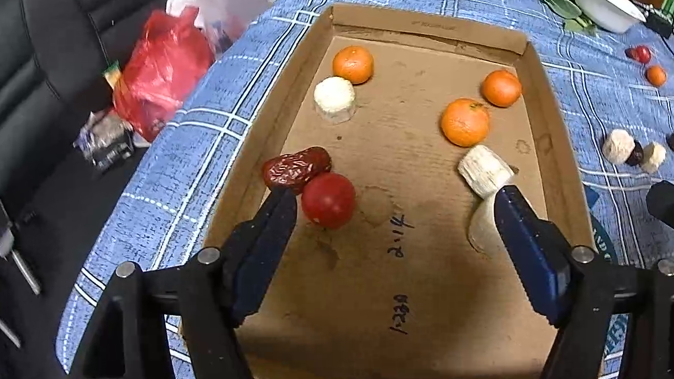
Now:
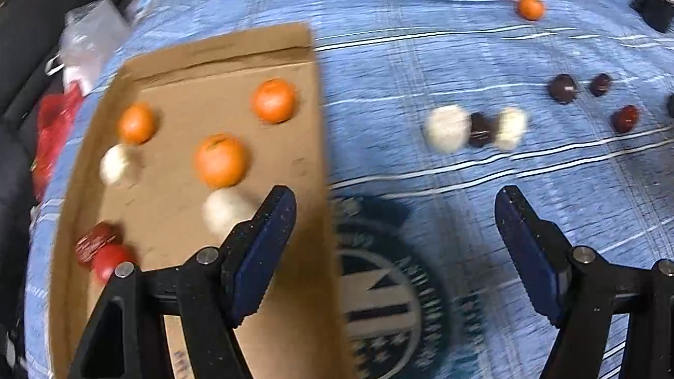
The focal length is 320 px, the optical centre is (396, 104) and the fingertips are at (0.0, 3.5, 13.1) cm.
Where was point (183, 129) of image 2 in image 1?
[400, 85]
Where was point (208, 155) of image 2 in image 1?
[468, 113]
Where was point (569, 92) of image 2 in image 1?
out of view
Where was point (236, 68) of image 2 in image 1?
[448, 49]
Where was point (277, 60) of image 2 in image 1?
[488, 56]
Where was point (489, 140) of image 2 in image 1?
[641, 161]
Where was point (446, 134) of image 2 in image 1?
[621, 149]
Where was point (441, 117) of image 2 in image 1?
[618, 137]
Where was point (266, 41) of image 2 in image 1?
[488, 37]
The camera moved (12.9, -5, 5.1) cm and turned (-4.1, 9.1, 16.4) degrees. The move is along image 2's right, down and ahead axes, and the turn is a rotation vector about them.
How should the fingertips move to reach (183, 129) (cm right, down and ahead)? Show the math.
Same point in image 1: (400, 85)
Lens distortion: too large to triangulate
Depth by eye ≈ 21.8 cm
Right of the camera ≈ -17.4 cm
Down from the camera ≈ 2.1 cm
From the fingertips = (right, down, depth) − fingertips = (-17.4, 2.1, 21.8) − (0.0, 3.5, 13.1) = (-17.4, -1.4, 8.7) cm
Would closing now pinch that exact spot? no
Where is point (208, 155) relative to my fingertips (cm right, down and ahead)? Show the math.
Same point in image 1: (468, 113)
Lens distortion: too large to triangulate
Depth by eye ≈ 17.3 cm
Right of the camera ≈ -11.8 cm
Down from the camera ≈ 3.2 cm
From the fingertips = (right, down, depth) − fingertips = (-11.8, 3.2, 17.3) − (0.0, 3.5, 13.1) = (-11.8, -0.3, 4.2) cm
Would closing now pinch that exact spot? no
